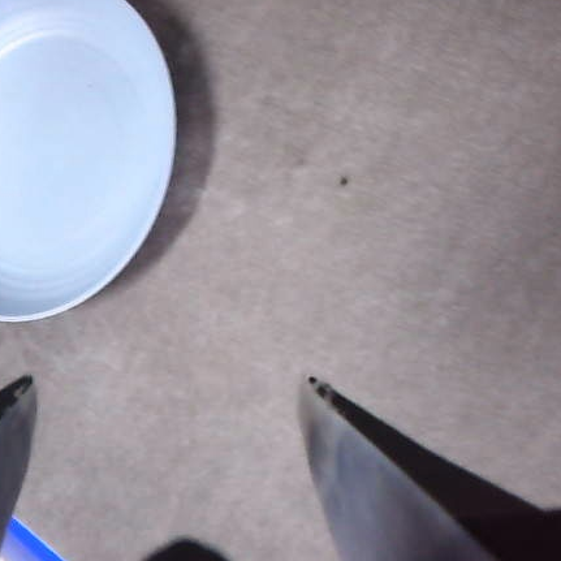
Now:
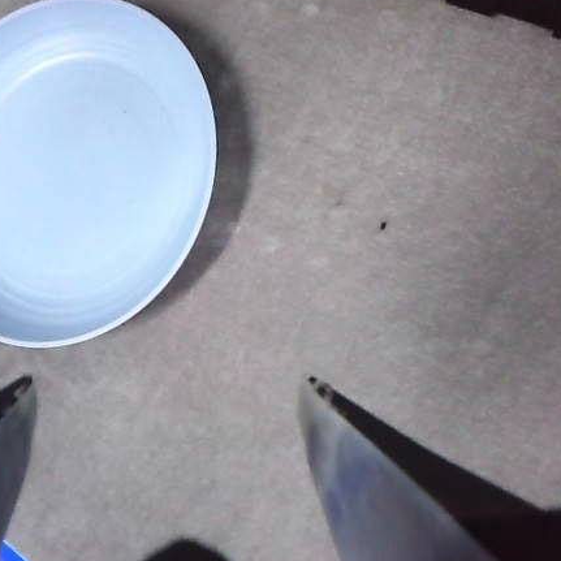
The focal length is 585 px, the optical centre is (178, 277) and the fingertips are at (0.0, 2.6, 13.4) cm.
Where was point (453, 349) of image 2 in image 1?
[417, 299]
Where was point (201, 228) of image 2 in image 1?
[169, 197]
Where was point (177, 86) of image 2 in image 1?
[138, 58]
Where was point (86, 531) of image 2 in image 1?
[77, 496]
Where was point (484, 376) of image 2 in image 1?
[449, 324]
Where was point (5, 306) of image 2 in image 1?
out of view
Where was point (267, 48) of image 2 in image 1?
[224, 12]
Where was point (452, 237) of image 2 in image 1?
[411, 188]
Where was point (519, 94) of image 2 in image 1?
[472, 38]
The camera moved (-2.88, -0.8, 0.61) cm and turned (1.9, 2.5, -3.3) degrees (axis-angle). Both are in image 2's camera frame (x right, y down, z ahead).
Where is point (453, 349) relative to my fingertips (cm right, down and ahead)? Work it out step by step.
In image 1: (417, 299)
Lens distortion: small
Without the rotation = (417, 299) rotated by (-1.9, -2.5, 3.3) degrees = (386, 331)
Disparity in x = 386 - 453 = -67 px
Pixels from centre = 386 - 178 = 208 px
Depth = (focal length * move right - pixels from centre * move ahead) / disparity = (585 * (-2.88) - 208 * 0.61) / (-67) = (-1684.8 - 126.88) / (-67) = -1811.68 / (-67) = 27.0 cm
Right of the camera = (x - centre x) * depth / focal length = (453 - 178) * 27.0 / 585 = 12.7 cm
Down from the camera = (y - centre y) * depth / focal length = (349 - 277) * 27.0 / 585 = 3.3 cm
From the fingertips = (right, down, depth) - fingertips = (12.7, 3.3, 27.0) - (0.0, 2.6, 13.4) = (12.7, 0.7, 13.6) cm
Is that point where the fingertips would close? no
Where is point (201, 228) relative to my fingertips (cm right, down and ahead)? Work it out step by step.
In image 1: (169, 197)
Lens distortion: small
Without the rotation = (169, 197) rotated by (-1.9, -2.5, 3.3) degrees = (148, 215)
Disparity in x = 148 - 201 = -53 px
Pixels from centre = 148 - 178 = -30 px
Depth = (focal length * move right - pixels from centre * move ahead) / disparity = (585 * (-2.88) - (-30) * 0.61) / (-53) = (-1684.8 - (-18.3)) / (-53) = -1666.5 / (-53) = 31.4 cm
Right of the camera = (x - centre x) * depth / focal length = (201 - 178) * 31.4 / 585 = 1.2 cm
Down from the camera = (y - centre y) * depth / focal length = (228 - 277) * 31.4 / 585 = -2.6 cm
From the fingertips = (right, down, depth) - fingertips = (1.2, -2.6, 31.4) - (0.0, 2.6, 13.4) = (1.2, -5.2, 18.0) cm
Is that point where the fingertips would close? no
